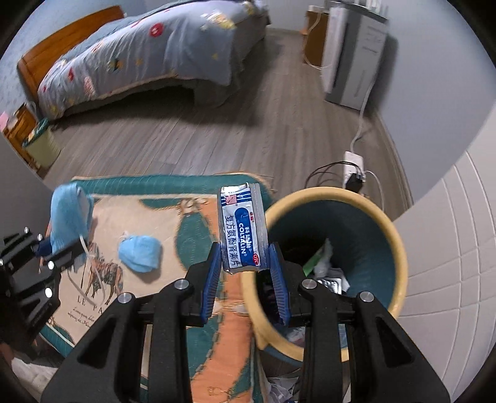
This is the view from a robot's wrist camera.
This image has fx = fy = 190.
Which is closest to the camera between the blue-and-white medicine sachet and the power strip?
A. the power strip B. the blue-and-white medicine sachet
B.
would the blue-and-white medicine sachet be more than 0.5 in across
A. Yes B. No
A.
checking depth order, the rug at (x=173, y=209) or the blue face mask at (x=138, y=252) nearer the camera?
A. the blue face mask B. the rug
A.
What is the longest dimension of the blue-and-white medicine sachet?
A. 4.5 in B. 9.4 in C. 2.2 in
C.
